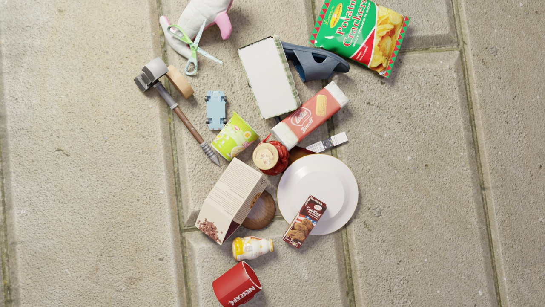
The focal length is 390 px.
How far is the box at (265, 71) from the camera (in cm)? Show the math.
Edge pixels: (257, 41), (282, 114)
Real span across the view ~ 20.7 cm
Span in the image = sqrt((282 - 257)**2 + (114 - 41)**2) = 77 px
Distance from the camera = focal length * real span / span in the image = 390 * 20.7 / 77 = 104.8 cm
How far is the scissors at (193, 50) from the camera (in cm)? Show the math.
Edge pixels: (174, 24), (194, 74)
Real span across the view ~ 14.3 cm
Span in the image = sqrt((194 - 174)**2 + (74 - 24)**2) = 54 px
Distance from the camera = focal length * real span / span in the image = 390 * 14.3 / 54 = 103.3 cm
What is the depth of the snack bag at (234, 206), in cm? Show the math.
Edge pixels: (253, 168), (206, 235)
Real span across the view ~ 21.3 cm
Span in the image = sqrt((253 - 206)**2 + (235 - 168)**2) = 82 px
Distance from the camera = focal length * real span / span in the image = 390 * 21.3 / 82 = 101.3 cm
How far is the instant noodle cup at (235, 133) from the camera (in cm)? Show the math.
Edge pixels: (247, 123), (218, 152)
Real span across the view ~ 11.1 cm
Span in the image = sqrt((247 - 218)**2 + (152 - 123)**2) = 41 px
Distance from the camera = focal length * real span / span in the image = 390 * 11.1 / 41 = 105.6 cm
